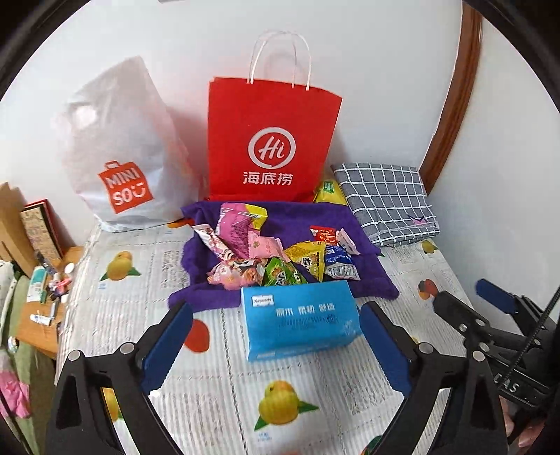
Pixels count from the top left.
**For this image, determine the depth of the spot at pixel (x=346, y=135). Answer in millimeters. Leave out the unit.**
489

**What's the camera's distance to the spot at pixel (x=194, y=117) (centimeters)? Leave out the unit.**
38

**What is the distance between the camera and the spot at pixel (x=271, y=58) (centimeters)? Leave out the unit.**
32

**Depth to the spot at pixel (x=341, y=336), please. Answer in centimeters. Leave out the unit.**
25

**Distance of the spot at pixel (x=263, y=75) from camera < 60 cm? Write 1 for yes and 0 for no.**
1

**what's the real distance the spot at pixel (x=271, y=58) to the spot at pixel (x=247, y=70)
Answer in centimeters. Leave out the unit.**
6

